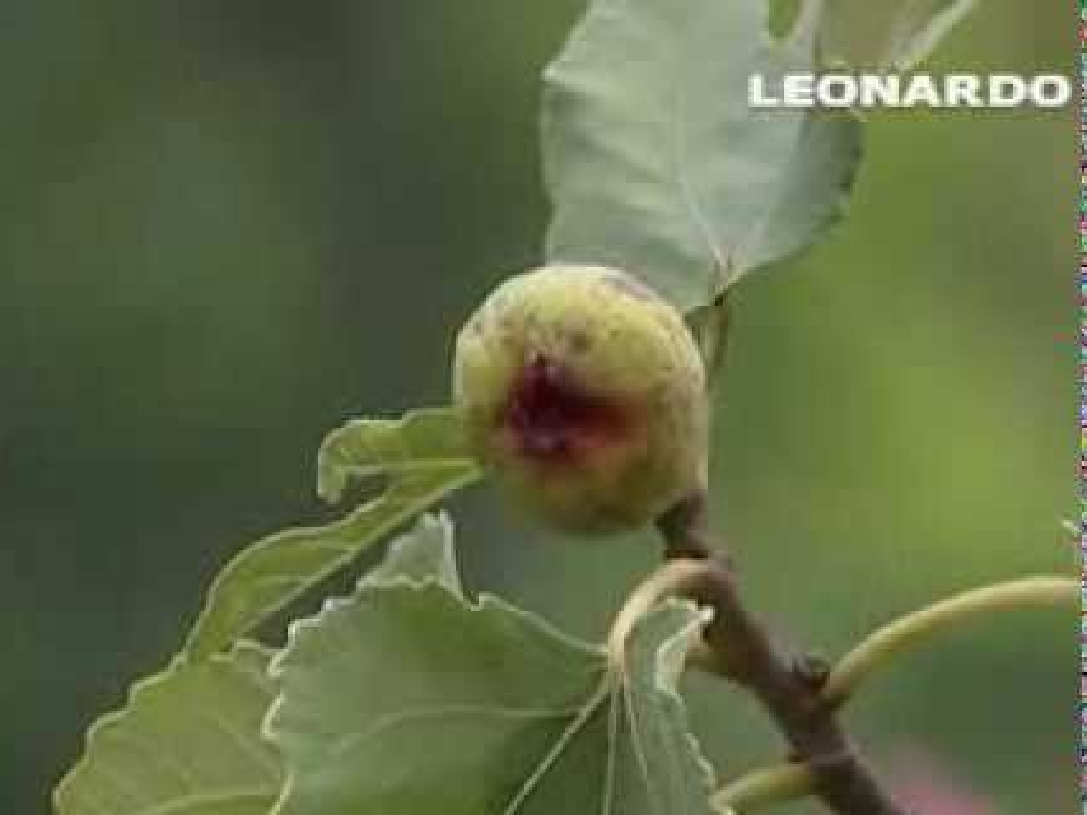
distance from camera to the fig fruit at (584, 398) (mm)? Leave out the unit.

501

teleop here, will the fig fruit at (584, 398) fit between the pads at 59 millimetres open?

yes

